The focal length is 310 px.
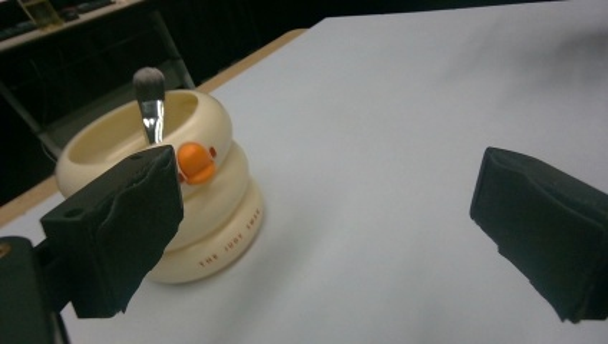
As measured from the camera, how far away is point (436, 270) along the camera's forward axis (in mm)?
178

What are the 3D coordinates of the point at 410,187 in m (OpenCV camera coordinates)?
(0.080, 0.011, 0.233)

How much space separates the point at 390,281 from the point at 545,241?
0.401ft

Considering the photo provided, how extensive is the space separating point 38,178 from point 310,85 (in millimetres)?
1597

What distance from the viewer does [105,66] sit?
5.022ft

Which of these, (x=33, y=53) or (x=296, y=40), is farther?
(x=33, y=53)

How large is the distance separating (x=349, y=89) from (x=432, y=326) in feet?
0.938

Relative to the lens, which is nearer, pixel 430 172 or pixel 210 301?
pixel 210 301

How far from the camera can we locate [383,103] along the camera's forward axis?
33.5 cm

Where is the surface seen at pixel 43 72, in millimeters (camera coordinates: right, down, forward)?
(-1135, -436, 1346)

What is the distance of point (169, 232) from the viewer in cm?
8.3

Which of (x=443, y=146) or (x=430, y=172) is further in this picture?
(x=443, y=146)

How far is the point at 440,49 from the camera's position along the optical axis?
1.348ft

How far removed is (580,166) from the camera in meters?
0.212

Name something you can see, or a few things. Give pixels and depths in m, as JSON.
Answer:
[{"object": "holder", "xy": [211, 207], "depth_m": 0.179}, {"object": "brush", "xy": [151, 101], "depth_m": 0.207}]

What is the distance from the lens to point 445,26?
47.0 cm

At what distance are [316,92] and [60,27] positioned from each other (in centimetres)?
109.6

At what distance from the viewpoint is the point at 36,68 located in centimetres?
131.9
